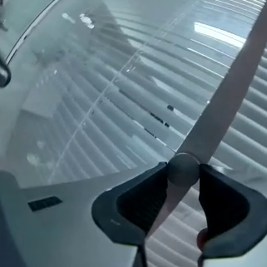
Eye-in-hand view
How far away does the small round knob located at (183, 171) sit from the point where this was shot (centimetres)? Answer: 11.3 cm
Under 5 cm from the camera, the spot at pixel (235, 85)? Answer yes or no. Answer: no
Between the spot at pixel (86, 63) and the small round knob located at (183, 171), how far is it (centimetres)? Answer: 27.1 cm
